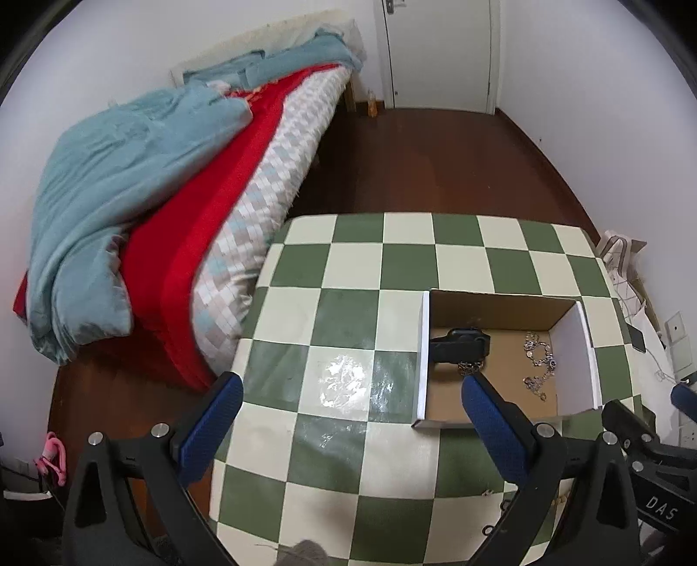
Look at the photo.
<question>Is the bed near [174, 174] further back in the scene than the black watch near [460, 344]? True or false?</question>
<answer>true</answer>
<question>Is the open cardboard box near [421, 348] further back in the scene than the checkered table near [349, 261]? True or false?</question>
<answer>false</answer>
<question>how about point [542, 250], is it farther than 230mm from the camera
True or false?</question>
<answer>true</answer>
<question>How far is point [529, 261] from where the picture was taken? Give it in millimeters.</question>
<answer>approximately 322mm</answer>
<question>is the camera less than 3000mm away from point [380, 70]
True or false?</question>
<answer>true</answer>
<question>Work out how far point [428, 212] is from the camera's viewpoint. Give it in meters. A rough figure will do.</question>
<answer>approximately 1.02m</answer>
